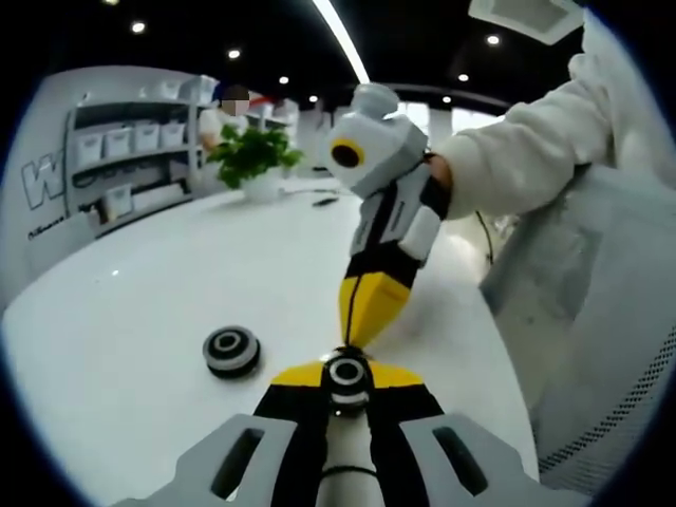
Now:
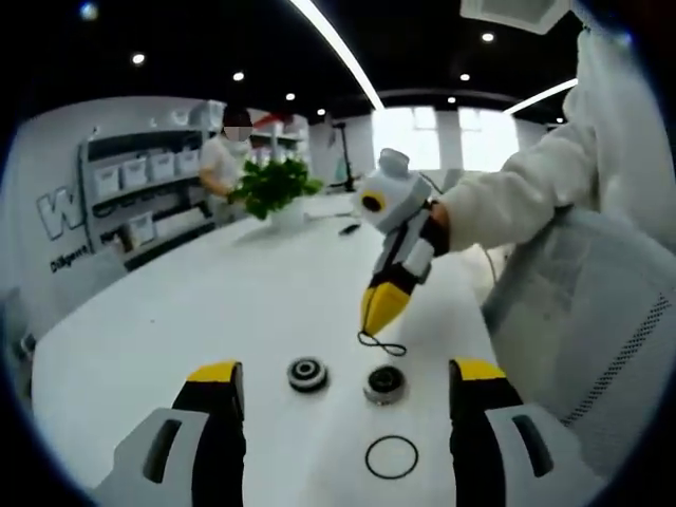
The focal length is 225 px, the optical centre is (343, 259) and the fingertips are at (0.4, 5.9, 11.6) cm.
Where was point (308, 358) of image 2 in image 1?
[234, 328]
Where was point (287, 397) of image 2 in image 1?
[203, 383]
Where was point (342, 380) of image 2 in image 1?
[283, 368]
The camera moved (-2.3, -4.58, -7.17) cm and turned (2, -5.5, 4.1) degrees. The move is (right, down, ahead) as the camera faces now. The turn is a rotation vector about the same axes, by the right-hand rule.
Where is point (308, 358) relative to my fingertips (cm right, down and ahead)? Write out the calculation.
Same point in image 1: (234, 328)
Lens distortion: too large to triangulate
Depth ≈ 22.7 cm
Right of the camera ≈ -3.8 cm
Down from the camera ≈ 10.8 cm
Offset = (right, down, depth) - fingertips = (-3.8, 10.8, 22.7) - (0.4, 5.9, 11.6) = (-4.2, 4.9, 11.1) cm
Between the fingers? no
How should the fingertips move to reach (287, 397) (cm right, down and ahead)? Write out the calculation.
Same point in image 1: (203, 383)
Lens distortion: too large to triangulate
Depth ≈ 19.8 cm
Right of the camera ≈ -5.8 cm
Down from the camera ≈ 14.4 cm
Offset = (right, down, depth) - fingertips = (-5.8, 14.4, 19.8) - (0.4, 5.9, 11.6) = (-6.2, 8.5, 8.2) cm
Between the fingers? no
